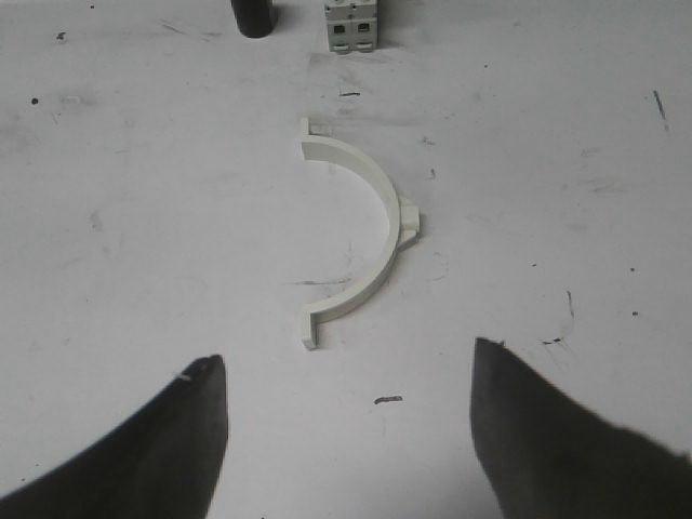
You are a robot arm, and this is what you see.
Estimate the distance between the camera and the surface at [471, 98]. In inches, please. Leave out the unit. 14.8
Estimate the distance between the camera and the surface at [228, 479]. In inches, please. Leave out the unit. 11.0
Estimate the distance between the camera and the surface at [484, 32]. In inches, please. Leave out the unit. 15.7
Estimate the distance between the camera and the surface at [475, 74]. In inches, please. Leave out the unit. 15.1
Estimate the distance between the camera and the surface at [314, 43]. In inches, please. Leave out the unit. 16.0
